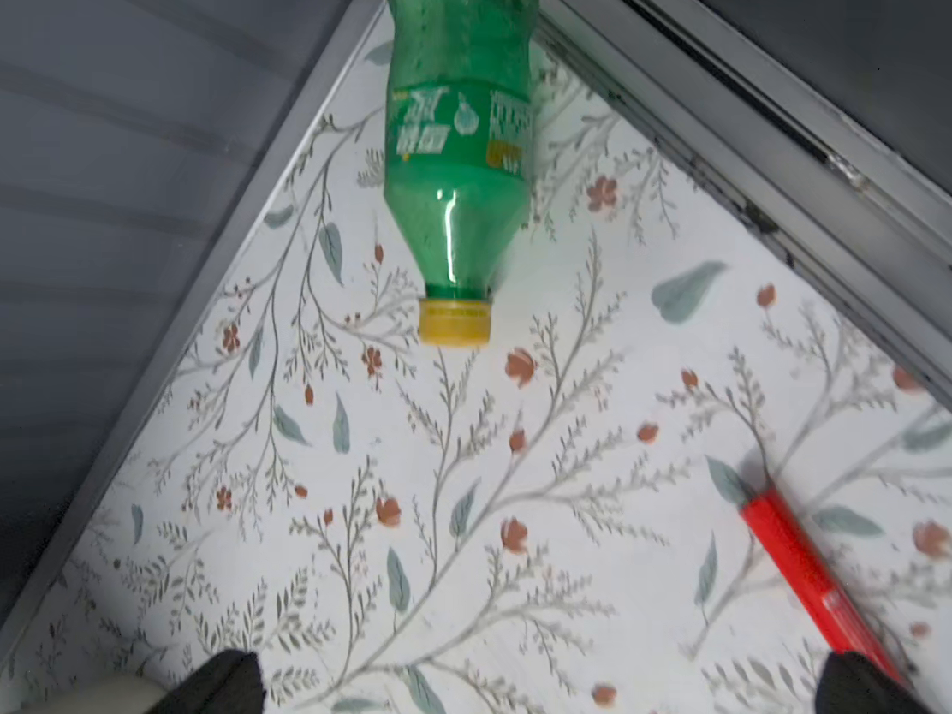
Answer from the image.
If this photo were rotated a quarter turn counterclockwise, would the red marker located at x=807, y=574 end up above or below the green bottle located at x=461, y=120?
above

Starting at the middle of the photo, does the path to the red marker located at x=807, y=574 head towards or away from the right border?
towards

